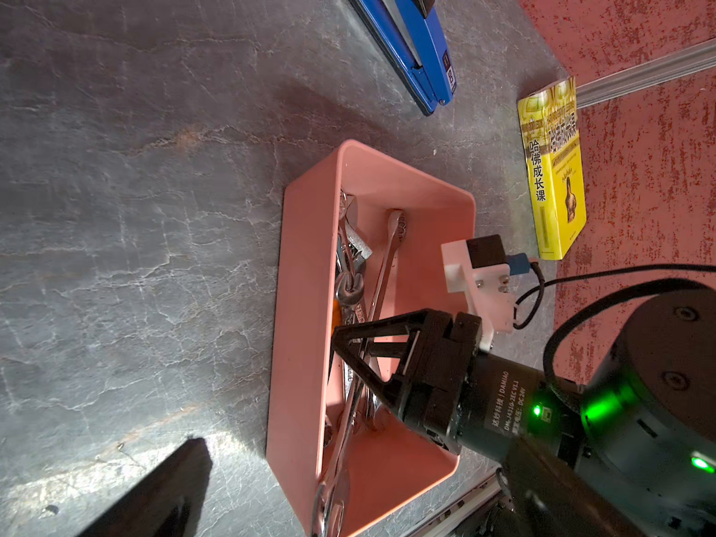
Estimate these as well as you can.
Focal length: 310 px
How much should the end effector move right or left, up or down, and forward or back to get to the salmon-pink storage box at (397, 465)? right by 3.3 centimetres, then down by 17.2 centimetres, then forward by 10.9 centimetres
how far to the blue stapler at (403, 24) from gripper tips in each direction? right by 4.3 centimetres, then up by 15.4 centimetres, then forward by 30.3 centimetres
